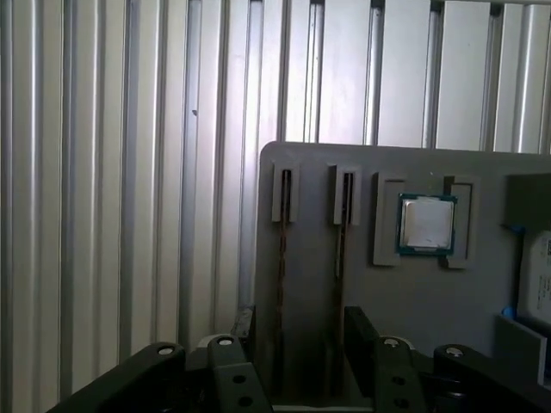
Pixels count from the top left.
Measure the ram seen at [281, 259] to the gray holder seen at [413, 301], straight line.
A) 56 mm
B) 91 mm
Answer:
B) 91 mm
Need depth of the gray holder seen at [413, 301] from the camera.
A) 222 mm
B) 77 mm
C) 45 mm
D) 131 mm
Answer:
A) 222 mm
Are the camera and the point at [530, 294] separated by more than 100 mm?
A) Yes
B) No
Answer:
A) Yes
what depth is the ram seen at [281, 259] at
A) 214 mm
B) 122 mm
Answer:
A) 214 mm
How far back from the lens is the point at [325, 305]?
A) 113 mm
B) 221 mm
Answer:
B) 221 mm
